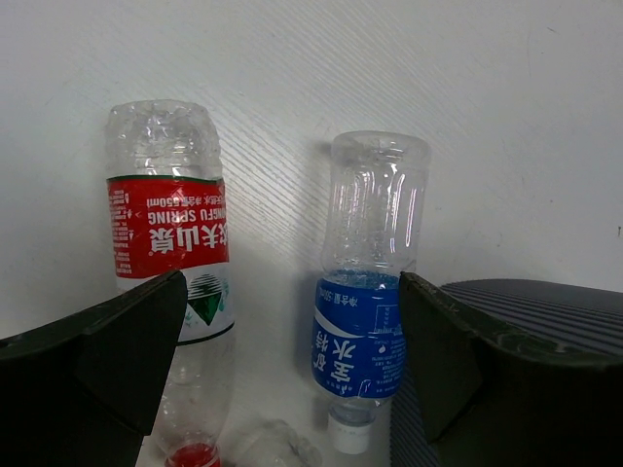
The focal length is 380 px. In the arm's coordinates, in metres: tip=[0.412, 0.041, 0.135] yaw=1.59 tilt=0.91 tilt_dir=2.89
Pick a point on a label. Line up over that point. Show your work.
Label: at (167, 219)
Where the gripper would land: (242, 257)
Offset right in the picture ≈ -0.048 m
Offset up in the picture ≈ 0.025 m
Picture right, in the arm's axes = (cos(yaw), sin(yaw)) = (cos(1.59), sin(1.59)) = (-0.019, 1.000)
Picture up, in the arm's axes = (-sin(yaw), cos(yaw)) = (-1.000, -0.019)
Move = offset right * picture right + offset up * picture up = -0.048 * (-0.019, 1.000) + 0.025 * (-1.000, -0.019) = (-0.024, -0.048) m
Target = tip + move = (0.412, 0.041) + (-0.024, -0.048) = (0.388, -0.007) m
Distance to move = sqrt((-0.024)^2 + (-0.048)^2) = 0.054 m
Lined up before the move (within 0.02 m)? 0.054 >= 0.02, so no
